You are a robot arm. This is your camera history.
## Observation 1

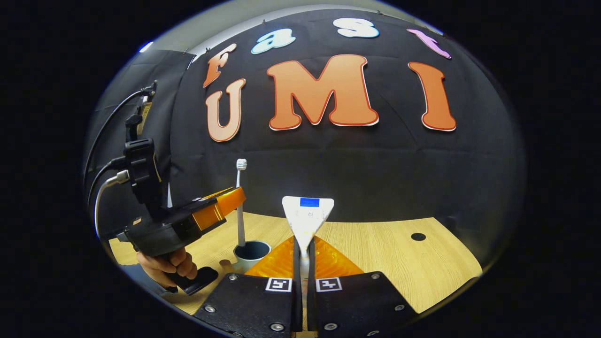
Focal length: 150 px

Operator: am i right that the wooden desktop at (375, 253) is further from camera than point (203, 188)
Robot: No.
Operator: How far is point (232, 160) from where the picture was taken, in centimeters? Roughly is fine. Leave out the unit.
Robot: 59
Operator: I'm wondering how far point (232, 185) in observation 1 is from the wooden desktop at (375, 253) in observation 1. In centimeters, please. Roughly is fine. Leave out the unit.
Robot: 62
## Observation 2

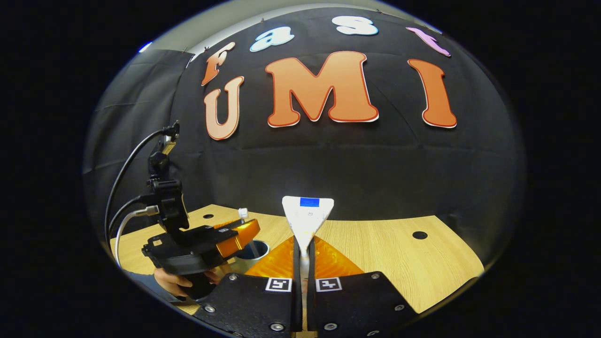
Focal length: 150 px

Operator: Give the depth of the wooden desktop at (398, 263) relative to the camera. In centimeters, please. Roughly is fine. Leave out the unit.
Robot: 23
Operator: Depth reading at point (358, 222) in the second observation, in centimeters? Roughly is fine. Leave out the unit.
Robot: 48
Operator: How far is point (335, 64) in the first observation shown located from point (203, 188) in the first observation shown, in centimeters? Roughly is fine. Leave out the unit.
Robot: 89
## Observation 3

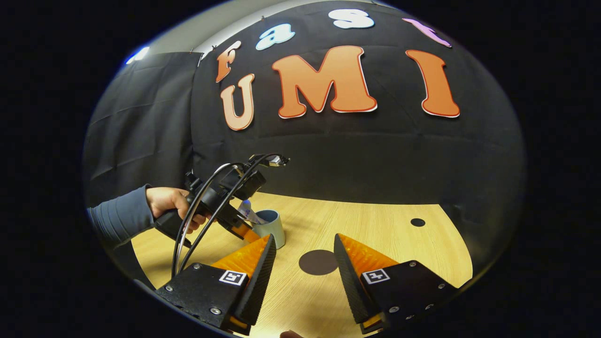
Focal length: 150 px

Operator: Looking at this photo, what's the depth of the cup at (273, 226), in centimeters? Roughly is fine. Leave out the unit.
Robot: 31
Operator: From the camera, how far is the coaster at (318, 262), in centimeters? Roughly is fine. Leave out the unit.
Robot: 28
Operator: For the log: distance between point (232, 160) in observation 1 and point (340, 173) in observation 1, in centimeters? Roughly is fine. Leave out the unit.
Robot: 44
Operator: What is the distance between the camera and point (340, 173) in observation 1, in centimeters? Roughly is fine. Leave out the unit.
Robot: 47
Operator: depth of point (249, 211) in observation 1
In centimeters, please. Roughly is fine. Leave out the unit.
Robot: 63
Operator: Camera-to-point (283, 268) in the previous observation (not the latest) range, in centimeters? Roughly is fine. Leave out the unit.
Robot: 8
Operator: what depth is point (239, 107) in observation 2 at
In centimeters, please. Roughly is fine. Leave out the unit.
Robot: 50
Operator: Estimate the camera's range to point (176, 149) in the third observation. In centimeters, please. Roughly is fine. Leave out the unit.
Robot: 69
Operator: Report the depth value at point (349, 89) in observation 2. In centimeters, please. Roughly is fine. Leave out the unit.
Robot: 36
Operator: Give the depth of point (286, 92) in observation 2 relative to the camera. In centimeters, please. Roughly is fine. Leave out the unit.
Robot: 42
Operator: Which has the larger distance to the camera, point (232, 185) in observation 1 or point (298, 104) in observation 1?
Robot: point (232, 185) in observation 1
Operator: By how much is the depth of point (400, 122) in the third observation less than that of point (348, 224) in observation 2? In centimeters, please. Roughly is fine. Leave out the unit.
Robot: 12
